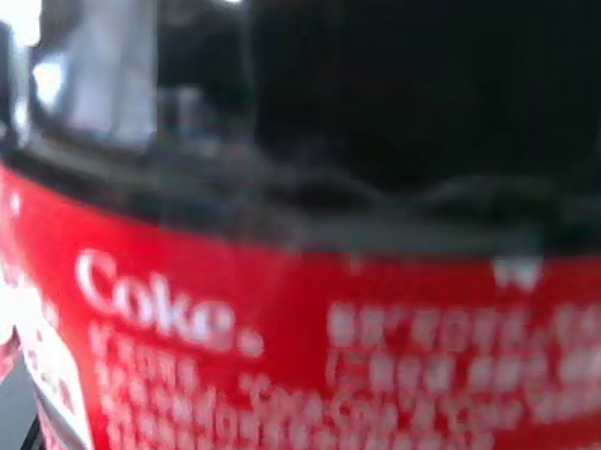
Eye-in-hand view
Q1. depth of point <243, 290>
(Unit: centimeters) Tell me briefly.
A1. 4.6 cm from the camera.

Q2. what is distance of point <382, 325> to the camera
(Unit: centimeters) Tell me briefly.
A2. It's about 4.6 cm away.

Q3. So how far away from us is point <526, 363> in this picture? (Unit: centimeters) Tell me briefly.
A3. I'd estimate 4.9 cm.

